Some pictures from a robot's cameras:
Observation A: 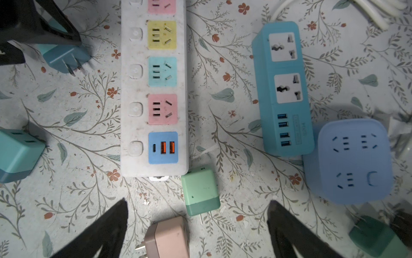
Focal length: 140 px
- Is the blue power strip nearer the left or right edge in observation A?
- right
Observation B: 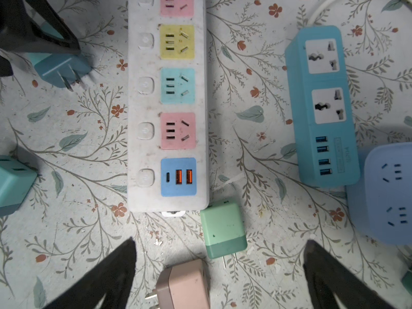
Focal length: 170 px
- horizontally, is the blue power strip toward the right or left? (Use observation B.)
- right
